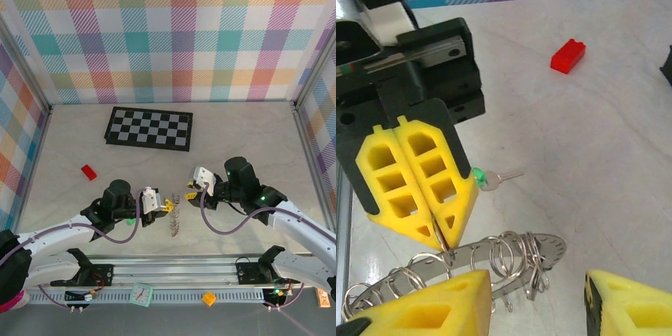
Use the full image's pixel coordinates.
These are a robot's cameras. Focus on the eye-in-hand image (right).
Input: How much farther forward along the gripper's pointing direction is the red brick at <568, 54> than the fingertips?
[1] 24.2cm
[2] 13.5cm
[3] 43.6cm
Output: [3] 43.6cm
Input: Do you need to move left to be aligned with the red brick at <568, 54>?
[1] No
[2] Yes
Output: [1] No
